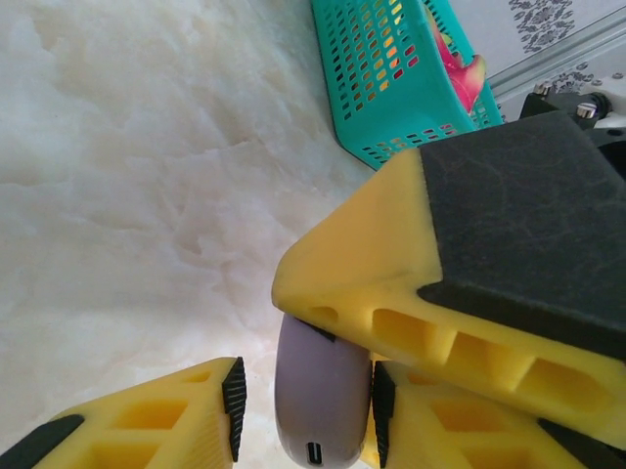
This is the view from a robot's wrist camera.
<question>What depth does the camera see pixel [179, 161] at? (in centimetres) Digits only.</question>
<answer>18.7</answer>
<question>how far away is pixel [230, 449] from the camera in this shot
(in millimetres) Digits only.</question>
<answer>83</answer>
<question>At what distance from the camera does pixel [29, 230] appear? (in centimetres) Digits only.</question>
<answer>12.6</answer>
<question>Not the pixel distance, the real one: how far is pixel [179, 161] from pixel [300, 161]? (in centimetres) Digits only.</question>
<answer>10.9</answer>
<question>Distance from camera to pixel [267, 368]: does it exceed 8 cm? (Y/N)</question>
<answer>Y.</answer>
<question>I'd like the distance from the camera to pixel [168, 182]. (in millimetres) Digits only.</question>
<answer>178</answer>
